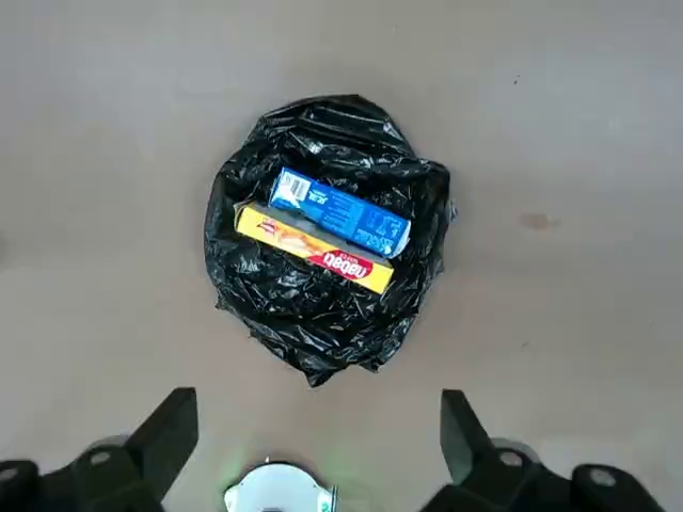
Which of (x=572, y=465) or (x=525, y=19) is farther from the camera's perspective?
(x=572, y=465)

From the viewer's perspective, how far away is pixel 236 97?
0.53 meters

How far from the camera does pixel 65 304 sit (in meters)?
0.61

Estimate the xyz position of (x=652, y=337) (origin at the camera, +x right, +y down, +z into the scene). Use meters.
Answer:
(0.505, 0.124, 0.670)

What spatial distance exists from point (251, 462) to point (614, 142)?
759mm

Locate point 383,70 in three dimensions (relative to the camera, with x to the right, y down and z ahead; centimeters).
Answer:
(5.2, -24.5, 52.9)

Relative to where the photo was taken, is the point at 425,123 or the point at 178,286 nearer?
the point at 425,123

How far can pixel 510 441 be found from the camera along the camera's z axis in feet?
2.38

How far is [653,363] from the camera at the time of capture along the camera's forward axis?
0.69 meters

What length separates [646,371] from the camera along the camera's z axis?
0.69 metres

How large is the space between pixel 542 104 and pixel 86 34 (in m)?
0.59

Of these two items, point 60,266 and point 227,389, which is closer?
point 60,266

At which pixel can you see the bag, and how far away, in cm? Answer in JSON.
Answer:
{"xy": [319, 320], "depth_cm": 62.1}

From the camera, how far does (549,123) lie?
0.56 metres

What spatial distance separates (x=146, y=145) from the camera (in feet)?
1.80

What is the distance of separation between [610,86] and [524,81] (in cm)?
11.8

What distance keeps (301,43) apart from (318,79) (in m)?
0.05

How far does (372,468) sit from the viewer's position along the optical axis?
734mm
